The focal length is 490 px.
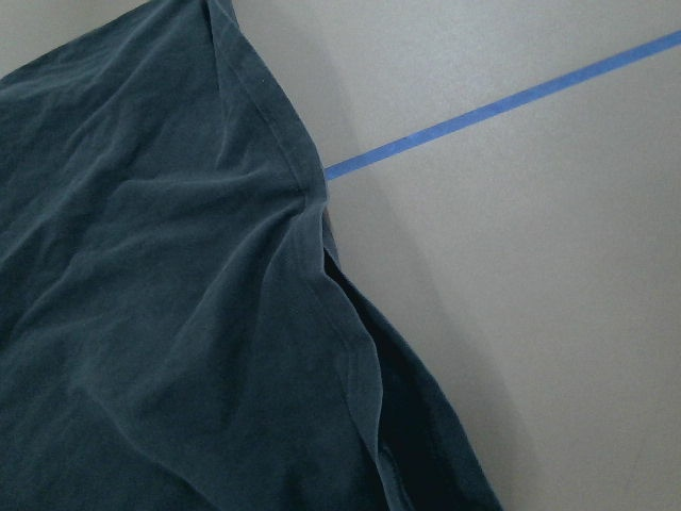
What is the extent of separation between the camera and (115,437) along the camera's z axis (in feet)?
0.996

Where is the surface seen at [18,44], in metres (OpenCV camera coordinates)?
(-0.309, -0.201, 0.468)

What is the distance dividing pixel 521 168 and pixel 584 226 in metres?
0.053

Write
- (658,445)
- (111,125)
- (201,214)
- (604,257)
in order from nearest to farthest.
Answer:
(658,445), (604,257), (201,214), (111,125)

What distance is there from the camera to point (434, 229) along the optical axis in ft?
1.033

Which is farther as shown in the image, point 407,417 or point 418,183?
point 418,183

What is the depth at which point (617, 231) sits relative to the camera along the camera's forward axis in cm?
29.0

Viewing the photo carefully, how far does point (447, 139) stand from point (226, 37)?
0.191 metres

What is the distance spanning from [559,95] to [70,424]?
38.4cm

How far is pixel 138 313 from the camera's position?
1.104ft

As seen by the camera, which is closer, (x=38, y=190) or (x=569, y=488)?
(x=569, y=488)

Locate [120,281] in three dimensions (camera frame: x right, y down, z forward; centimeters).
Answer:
(-15.6, 2.0, 34.8)

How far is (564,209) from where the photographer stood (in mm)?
301

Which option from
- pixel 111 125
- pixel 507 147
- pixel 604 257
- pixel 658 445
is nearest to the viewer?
pixel 658 445

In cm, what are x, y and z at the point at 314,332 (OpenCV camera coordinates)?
(-1.7, 4.8, 29.7)

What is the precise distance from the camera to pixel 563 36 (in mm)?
339

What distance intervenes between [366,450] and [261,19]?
0.343 metres

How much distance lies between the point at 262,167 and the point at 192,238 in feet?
0.232

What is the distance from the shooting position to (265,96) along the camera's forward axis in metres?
0.350

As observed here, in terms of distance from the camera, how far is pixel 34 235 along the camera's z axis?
1.241 ft

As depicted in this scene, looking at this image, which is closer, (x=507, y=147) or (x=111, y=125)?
(x=507, y=147)

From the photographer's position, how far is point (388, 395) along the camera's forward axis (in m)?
0.272

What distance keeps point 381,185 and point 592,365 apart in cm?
16.7
